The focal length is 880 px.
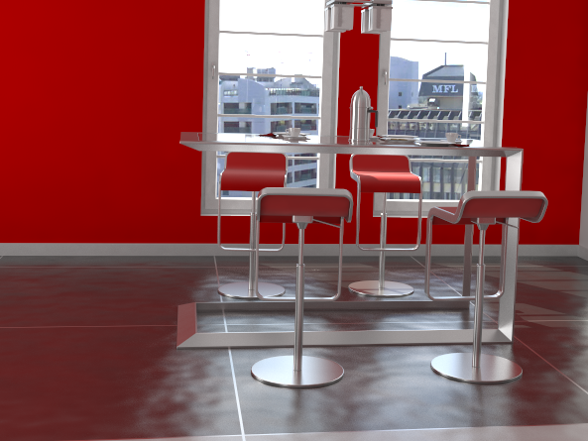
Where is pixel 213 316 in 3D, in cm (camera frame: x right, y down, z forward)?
(-44, 53, 490)

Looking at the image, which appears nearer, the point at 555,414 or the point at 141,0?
the point at 555,414

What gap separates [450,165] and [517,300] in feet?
5.60

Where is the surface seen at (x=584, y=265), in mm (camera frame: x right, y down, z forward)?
(2196, 338, 6593)

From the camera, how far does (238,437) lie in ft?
10.7

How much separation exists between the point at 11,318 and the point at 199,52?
2496mm

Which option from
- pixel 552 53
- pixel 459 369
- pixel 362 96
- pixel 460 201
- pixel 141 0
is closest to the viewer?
pixel 460 201

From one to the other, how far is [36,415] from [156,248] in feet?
10.3

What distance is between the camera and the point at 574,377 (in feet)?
13.1

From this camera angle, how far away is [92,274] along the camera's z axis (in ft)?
19.3

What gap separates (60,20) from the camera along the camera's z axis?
6.22m

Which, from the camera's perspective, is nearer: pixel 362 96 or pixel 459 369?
pixel 459 369

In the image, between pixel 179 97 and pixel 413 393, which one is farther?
pixel 179 97

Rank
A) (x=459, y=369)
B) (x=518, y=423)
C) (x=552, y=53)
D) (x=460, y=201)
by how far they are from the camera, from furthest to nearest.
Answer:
(x=552, y=53), (x=459, y=369), (x=460, y=201), (x=518, y=423)

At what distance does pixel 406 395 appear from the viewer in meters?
3.72

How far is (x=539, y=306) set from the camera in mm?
5283

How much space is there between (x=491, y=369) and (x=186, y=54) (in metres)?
3.42

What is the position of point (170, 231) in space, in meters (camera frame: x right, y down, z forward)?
(-0.91, 0.08, 6.54)

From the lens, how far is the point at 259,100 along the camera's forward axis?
6.59 metres

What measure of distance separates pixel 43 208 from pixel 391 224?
2.57 meters

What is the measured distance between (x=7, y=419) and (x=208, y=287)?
2269mm

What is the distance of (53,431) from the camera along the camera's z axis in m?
3.29

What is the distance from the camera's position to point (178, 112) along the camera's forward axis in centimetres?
641
